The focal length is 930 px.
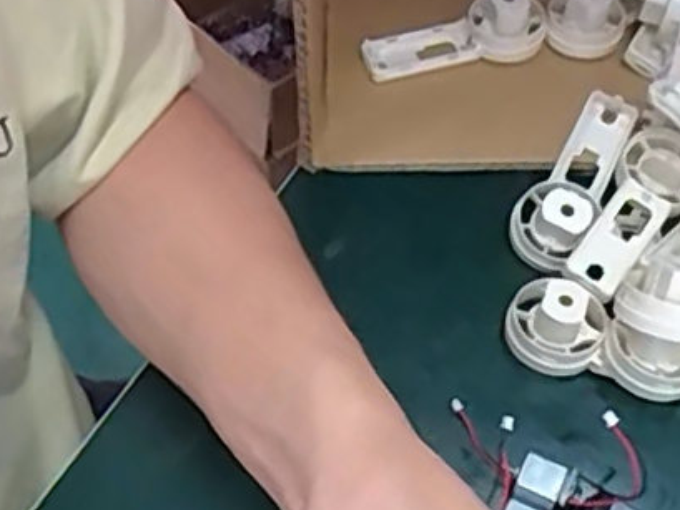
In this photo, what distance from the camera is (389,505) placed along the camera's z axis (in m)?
0.231

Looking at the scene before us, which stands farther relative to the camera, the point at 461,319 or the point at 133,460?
the point at 461,319

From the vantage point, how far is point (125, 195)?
355 mm

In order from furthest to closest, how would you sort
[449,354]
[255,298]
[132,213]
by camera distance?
[449,354] > [132,213] > [255,298]

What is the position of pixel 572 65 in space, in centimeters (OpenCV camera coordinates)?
(11.9, -9.6, 47.3)

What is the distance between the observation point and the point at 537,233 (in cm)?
40.3

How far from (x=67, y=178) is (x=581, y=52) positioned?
26.3cm

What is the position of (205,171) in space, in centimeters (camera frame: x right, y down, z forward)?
(-5.2, -3.2, 35.8)

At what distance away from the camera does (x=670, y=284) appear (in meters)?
0.348

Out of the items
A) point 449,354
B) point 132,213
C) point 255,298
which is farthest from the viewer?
point 449,354

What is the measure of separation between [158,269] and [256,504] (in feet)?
0.310

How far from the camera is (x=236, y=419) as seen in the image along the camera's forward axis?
29.0cm

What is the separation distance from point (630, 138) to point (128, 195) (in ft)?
0.746

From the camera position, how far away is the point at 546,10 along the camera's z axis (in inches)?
18.54

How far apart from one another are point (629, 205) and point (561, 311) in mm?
78

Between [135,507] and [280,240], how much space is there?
11.3 centimetres

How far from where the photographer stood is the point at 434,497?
0.236m

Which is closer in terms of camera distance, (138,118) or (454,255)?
(138,118)

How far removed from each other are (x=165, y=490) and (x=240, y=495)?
2.8 cm

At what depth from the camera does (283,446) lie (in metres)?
0.269

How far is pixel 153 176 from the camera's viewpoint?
1.174ft

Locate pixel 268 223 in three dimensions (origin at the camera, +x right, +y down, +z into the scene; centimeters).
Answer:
(-2.6, -1.2, 34.0)

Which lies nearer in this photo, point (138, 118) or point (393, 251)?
point (138, 118)
